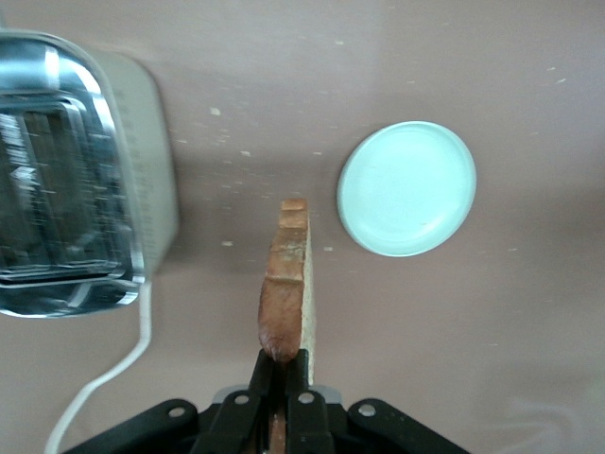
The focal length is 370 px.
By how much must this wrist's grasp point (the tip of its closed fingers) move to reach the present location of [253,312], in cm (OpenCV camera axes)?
(-7.3, 6.8, 42.3)

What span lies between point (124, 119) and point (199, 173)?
0.18 metres

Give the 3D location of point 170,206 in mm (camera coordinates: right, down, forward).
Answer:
(-169, -31, 457)

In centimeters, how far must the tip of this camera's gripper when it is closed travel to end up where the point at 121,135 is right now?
25.5

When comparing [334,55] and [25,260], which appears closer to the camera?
[25,260]

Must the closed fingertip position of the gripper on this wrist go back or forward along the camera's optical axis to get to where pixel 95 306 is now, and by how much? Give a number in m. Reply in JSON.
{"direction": "forward", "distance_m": 0.189}

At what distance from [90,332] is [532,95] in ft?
2.45

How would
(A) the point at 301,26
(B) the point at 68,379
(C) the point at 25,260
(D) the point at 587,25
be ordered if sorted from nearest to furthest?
(C) the point at 25,260, (A) the point at 301,26, (D) the point at 587,25, (B) the point at 68,379

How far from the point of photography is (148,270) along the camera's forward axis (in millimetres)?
366

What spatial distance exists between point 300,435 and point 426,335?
2.004ft

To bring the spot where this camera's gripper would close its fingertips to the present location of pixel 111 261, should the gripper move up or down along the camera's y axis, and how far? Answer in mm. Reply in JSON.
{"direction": "up", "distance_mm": 34}

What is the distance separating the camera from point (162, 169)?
0.43 meters

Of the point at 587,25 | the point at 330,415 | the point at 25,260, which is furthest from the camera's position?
the point at 587,25

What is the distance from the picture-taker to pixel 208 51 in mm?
449

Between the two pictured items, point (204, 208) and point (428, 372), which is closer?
point (204, 208)

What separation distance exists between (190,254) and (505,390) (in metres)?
0.66

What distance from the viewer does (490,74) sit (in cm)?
50.1

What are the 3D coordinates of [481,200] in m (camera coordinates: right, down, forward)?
(0.274, -0.048, 0.567)

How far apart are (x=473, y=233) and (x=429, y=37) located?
0.30 metres

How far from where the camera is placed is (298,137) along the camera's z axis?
499 mm

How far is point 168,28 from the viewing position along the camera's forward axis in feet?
1.43

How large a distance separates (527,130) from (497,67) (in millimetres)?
106

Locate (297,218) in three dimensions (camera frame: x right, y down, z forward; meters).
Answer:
(-0.004, -0.006, 0.195)

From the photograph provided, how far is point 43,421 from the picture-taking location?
0.61 meters

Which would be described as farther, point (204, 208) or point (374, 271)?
point (374, 271)

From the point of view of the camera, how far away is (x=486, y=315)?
649 mm

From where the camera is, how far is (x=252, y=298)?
1.897 feet
